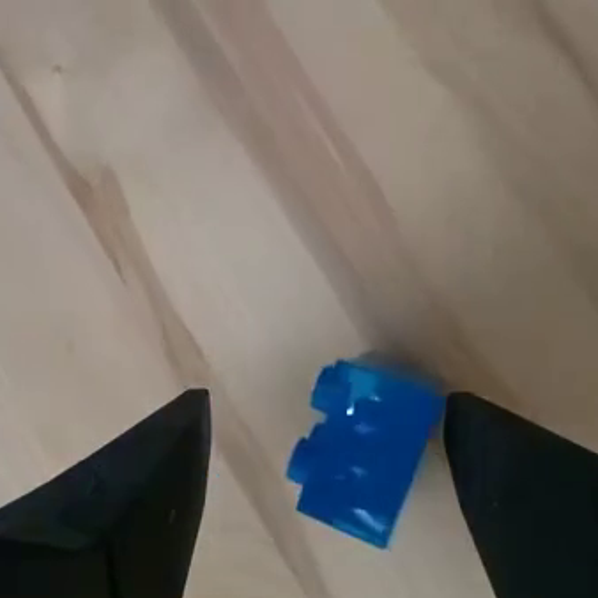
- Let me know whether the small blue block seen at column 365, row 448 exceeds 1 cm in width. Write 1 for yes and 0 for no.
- 1
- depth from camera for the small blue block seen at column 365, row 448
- It's roughly 0.117 m from the lens.
